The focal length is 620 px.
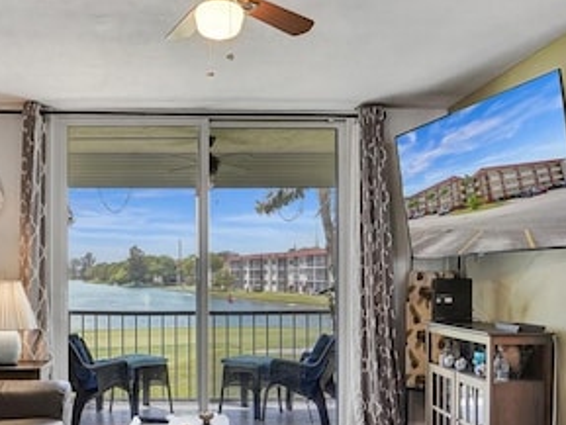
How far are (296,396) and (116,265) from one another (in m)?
1.80

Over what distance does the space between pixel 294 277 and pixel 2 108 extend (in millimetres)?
2567

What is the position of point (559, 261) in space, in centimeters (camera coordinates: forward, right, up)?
(362, 149, -29)

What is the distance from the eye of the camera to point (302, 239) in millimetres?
4956

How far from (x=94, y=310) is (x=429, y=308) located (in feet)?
8.41

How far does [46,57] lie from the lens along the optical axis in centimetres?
356

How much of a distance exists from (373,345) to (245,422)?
1179 millimetres

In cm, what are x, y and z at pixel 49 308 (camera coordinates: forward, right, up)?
(441, -173, -71)

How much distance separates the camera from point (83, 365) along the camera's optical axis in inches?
178

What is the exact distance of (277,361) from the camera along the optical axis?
4853 millimetres

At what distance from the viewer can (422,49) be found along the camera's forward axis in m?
3.75

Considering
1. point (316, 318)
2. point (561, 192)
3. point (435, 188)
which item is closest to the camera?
point (561, 192)

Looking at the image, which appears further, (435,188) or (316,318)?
(316,318)

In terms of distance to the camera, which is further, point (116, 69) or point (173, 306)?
point (173, 306)

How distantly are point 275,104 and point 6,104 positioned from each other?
1984 millimetres

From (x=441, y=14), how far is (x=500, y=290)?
1909 mm

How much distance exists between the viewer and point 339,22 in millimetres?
3266

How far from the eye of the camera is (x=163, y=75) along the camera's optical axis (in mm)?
3947

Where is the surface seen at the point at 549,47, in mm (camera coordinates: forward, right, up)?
(3777, 1440, 882)

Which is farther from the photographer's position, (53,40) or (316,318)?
(316,318)

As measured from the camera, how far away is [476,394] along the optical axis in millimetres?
3658

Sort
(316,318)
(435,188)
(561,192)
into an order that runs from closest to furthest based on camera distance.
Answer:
(561,192) < (435,188) < (316,318)

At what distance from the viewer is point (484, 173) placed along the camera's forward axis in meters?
3.77
